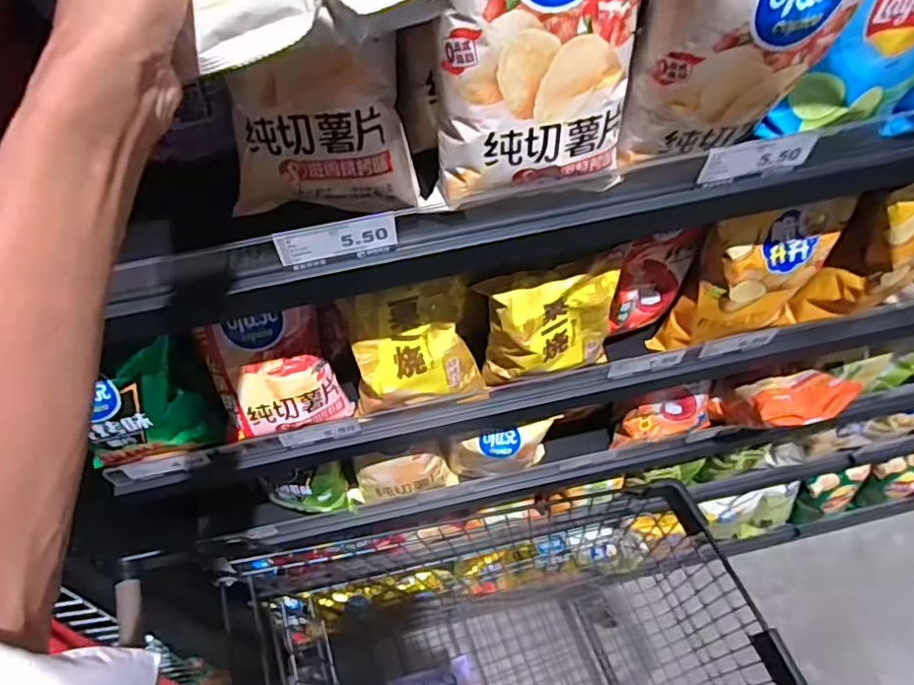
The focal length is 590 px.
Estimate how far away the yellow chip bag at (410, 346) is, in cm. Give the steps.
Edges: (340, 318), (468, 293)
Actual size ≈ 13.8 cm
Apparent size = √((468 − 340)² + (318 − 293)²) = 130 px
Distance = focal length × actual size / apparent size = 590 × 13.8 / 130 = 62.6 cm
